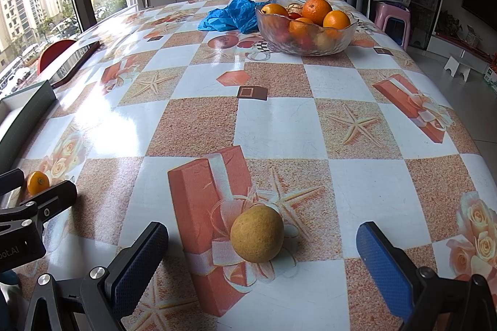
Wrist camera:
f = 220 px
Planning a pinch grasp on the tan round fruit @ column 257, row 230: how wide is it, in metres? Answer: Just about 0.024 metres.
